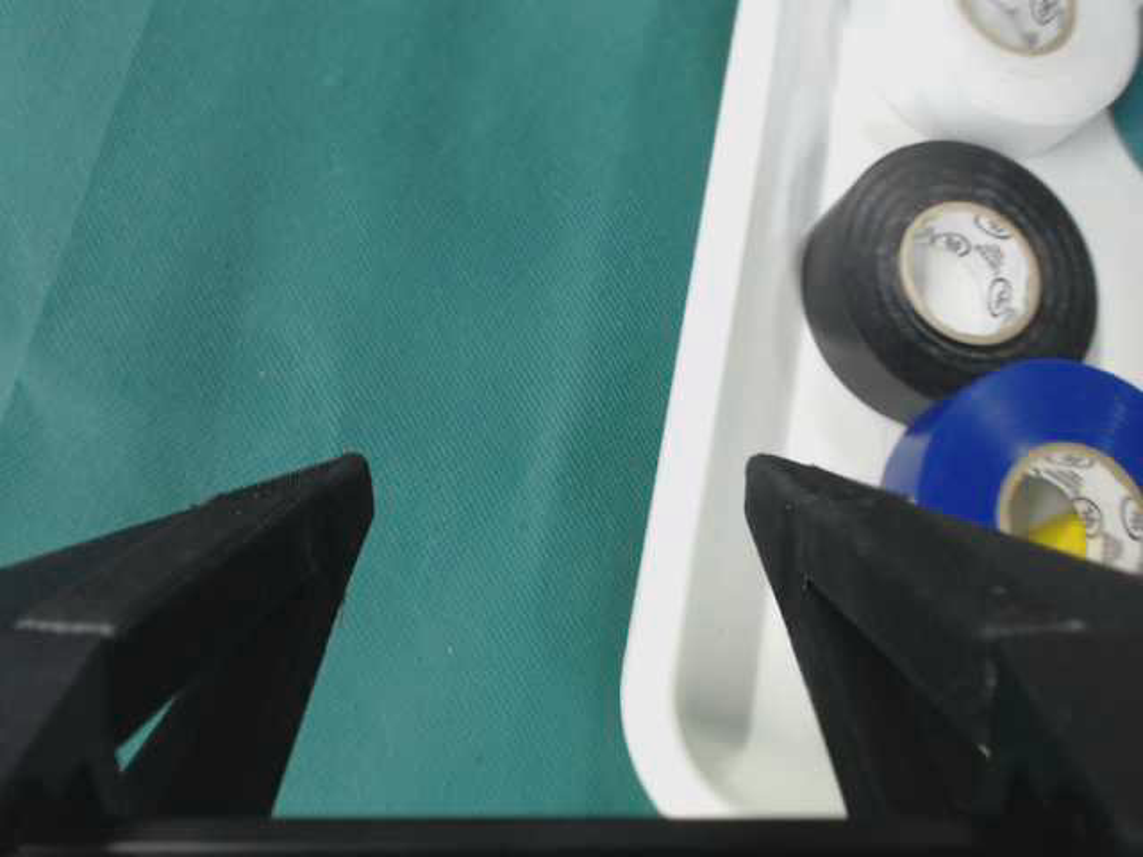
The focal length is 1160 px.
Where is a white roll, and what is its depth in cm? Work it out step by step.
Position in the image: (1006, 75)
Opposite edges: (877, 78), (1129, 78)
Apparent size = 1129 - 877 = 252 px
Actual size: about 6.6 cm
Distance = focal length * actual size / apparent size = 1160 * 6.6 / 252 = 30.4 cm
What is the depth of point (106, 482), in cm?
24.3
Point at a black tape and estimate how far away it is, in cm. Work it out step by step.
Position in the image: (899, 365)
Opposite edges: (810, 319), (1073, 223)
Apparent size = sqrt((1073 - 810)^2 + (319 - 223)^2) = 280 px
Actual size: about 7.2 cm
Distance = focal length * actual size / apparent size = 1160 * 7.2 / 280 = 29.8 cm
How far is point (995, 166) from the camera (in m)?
0.290
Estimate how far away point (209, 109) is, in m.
0.269
